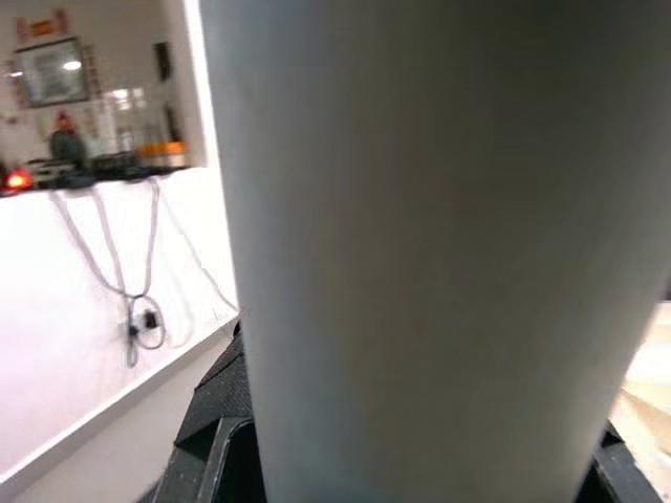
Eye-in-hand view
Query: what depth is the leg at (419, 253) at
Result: 4.3 centimeters
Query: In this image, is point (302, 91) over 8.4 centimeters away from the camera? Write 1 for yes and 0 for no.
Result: 0
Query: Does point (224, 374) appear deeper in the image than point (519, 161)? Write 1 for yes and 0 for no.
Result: 1
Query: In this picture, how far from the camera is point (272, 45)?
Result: 4.1 centimeters
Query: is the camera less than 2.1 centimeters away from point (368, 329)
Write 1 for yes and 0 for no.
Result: 0
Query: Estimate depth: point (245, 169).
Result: 4.8 centimeters
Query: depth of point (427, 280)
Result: 4.4 centimeters
